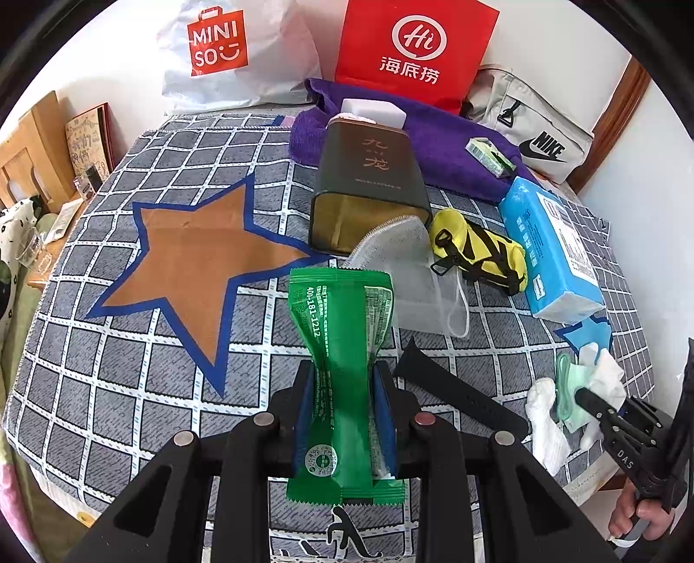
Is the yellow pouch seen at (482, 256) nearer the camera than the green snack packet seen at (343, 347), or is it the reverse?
It's the green snack packet.
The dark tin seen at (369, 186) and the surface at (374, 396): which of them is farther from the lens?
The dark tin seen at (369, 186) is further.
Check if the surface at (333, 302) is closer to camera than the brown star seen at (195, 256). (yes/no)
yes
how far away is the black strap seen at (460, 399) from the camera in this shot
The camera is 165 millimeters from the black strap seen at (460, 399).
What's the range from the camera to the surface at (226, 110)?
Estimated at 294 millimeters.
